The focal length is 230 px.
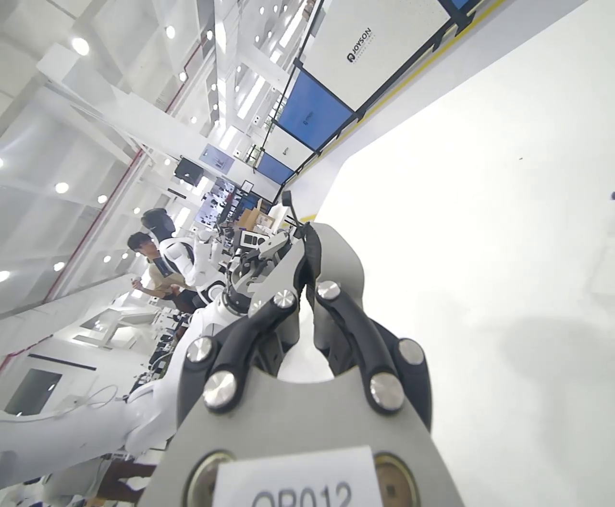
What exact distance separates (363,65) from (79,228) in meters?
6.438

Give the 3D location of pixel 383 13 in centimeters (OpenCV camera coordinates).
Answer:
(63.2, -202.6, 191.5)

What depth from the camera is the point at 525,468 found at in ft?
0.456

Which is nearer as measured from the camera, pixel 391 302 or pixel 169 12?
pixel 391 302

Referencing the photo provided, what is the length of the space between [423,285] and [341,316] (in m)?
0.237

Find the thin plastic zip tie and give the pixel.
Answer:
(290, 204)

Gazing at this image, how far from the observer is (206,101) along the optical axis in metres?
5.427

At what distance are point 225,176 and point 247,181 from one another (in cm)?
49.2

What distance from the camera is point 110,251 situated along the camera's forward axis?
18.190 feet

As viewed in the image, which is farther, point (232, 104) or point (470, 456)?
point (232, 104)

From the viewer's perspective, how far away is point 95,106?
3.199 m

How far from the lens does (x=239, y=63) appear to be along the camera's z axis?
16.702 ft

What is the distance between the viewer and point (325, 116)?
3.262m

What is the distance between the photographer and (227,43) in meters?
4.663

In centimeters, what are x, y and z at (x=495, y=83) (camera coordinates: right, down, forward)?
(27.8, -23.8, 32.7)

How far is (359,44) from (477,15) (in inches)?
39.82

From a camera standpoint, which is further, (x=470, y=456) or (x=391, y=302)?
(x=391, y=302)

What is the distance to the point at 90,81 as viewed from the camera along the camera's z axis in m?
2.968
